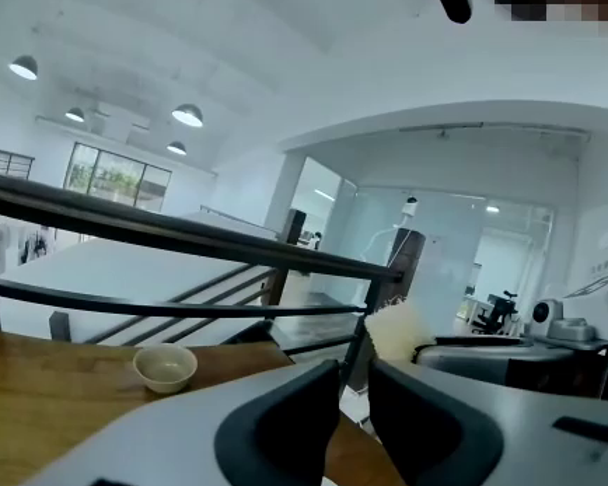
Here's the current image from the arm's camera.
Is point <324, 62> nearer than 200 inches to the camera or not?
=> Yes
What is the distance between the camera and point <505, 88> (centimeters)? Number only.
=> 74
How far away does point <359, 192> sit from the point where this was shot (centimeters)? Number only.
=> 441
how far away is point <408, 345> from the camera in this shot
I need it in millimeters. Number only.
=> 112
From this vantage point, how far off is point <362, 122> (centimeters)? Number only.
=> 184
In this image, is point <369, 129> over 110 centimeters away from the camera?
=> Yes
